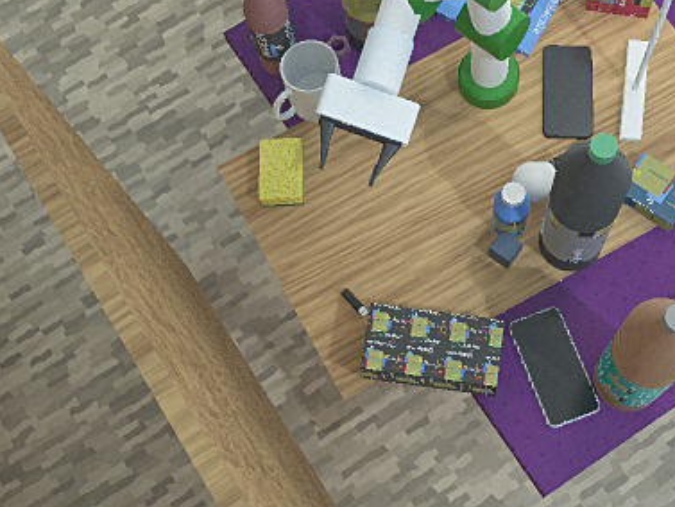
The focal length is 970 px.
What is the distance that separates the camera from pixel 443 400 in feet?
6.51

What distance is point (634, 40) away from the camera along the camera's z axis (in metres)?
1.41

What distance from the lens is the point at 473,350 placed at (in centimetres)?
122.6

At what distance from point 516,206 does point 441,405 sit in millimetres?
814

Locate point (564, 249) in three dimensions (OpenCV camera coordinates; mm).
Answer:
(296, -5, 1241)

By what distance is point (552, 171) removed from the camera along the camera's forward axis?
4.331 feet

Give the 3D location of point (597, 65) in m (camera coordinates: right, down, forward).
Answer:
(0.383, -0.277, 1.411)

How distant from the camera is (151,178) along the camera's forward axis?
2.22 meters

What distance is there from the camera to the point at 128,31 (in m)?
2.35

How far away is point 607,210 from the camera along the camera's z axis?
1103 mm

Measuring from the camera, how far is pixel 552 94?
139.5cm

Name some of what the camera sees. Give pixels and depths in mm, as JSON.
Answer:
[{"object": "bottle", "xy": [511, 210], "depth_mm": 1262}]
